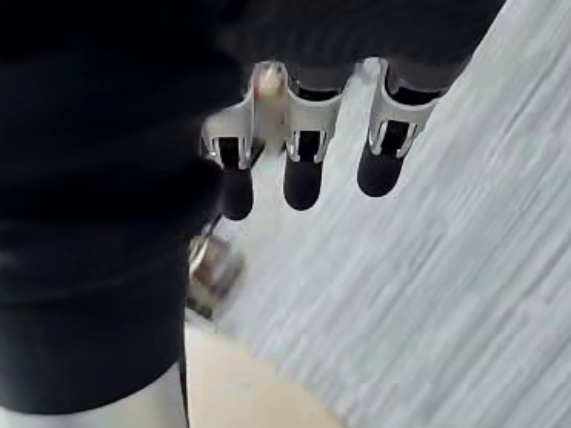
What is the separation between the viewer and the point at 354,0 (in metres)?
0.072

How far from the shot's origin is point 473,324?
47.27 inches

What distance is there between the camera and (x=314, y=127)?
0.587 ft

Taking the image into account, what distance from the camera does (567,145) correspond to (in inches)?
50.93

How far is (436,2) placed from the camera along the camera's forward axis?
0.075m

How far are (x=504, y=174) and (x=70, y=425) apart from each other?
1.616 metres

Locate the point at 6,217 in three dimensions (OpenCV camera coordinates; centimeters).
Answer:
(-3.0, 0.1, 5.1)

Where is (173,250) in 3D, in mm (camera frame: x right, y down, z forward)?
(-15, 5, 61)

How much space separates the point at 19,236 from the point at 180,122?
0.022 metres

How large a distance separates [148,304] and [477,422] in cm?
110.9

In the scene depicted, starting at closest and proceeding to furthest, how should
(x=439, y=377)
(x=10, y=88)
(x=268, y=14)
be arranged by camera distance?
1. (x=10, y=88)
2. (x=268, y=14)
3. (x=439, y=377)

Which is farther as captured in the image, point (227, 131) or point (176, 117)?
point (227, 131)

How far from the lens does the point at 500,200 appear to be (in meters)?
1.433

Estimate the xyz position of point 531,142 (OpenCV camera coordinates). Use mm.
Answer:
(748, -214, 1462)

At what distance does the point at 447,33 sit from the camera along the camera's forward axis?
0.266ft

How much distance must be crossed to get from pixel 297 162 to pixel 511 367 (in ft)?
3.274

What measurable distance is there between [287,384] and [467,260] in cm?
118.5

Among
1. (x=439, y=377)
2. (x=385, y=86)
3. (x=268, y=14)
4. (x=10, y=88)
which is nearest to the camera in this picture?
(x=10, y=88)

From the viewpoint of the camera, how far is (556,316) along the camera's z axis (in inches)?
38.03

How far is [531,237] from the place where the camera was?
1195 millimetres

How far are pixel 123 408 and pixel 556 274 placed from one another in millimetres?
1165

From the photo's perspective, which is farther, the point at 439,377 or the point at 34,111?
the point at 439,377

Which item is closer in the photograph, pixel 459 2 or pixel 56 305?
pixel 56 305
